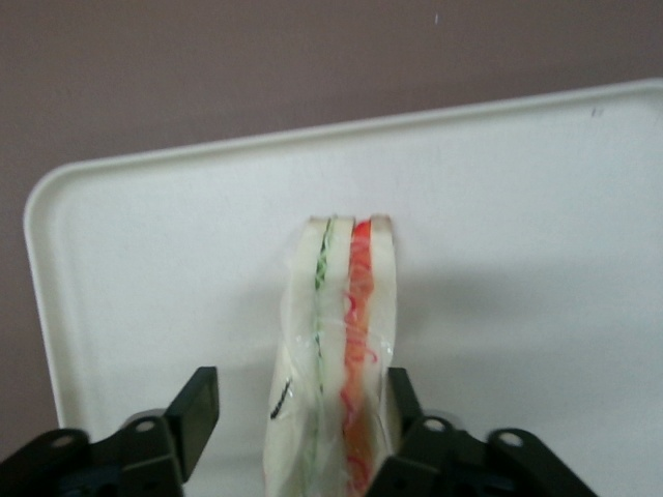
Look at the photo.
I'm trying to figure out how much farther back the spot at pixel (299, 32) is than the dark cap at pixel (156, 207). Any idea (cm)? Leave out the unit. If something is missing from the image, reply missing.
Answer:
missing
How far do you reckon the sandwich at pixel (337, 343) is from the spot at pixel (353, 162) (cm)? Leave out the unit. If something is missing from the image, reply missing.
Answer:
10.5
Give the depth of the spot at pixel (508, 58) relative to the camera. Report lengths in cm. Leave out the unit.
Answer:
22.7
